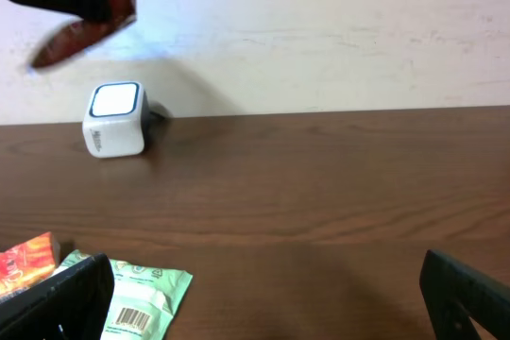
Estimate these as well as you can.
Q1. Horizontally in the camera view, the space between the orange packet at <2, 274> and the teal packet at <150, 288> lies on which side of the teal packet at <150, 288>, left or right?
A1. Left

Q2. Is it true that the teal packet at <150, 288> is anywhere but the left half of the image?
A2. No

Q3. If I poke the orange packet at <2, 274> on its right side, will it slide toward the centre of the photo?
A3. No

